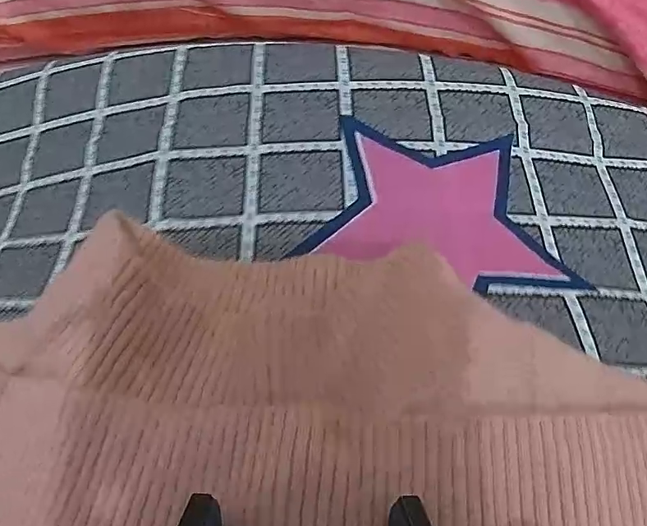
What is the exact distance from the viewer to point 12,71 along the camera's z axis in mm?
263

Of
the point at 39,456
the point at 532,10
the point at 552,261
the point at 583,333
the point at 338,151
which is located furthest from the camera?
the point at 532,10

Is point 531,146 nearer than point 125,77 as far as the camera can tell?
Yes

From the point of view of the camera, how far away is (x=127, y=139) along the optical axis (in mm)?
236

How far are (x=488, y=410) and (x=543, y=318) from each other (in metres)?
0.058

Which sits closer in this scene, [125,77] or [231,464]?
[231,464]

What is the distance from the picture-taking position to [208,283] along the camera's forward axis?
0.586 ft

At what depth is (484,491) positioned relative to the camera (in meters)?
0.118

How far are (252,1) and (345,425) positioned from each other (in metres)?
0.265

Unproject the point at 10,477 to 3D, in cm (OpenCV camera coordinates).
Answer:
(-8.8, 5.5, 11.2)

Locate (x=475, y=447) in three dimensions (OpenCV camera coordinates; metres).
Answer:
(0.042, 0.049, 0.128)

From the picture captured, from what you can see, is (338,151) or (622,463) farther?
(338,151)

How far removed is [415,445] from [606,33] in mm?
262

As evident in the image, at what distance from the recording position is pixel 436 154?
0.227m

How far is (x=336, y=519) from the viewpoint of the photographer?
113 mm

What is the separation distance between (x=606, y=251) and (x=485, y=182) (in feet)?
0.204

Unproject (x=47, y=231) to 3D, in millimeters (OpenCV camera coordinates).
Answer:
(-129, -21, 215)

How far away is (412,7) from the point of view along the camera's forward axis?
273 millimetres

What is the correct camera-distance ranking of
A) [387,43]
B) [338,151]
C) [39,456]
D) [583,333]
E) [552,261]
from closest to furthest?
[39,456] < [583,333] < [552,261] < [338,151] < [387,43]

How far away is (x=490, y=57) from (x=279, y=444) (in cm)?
25.7

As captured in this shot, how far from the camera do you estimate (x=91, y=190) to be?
0.226 m

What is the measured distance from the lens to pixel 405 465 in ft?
0.409

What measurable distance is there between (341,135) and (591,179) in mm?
121
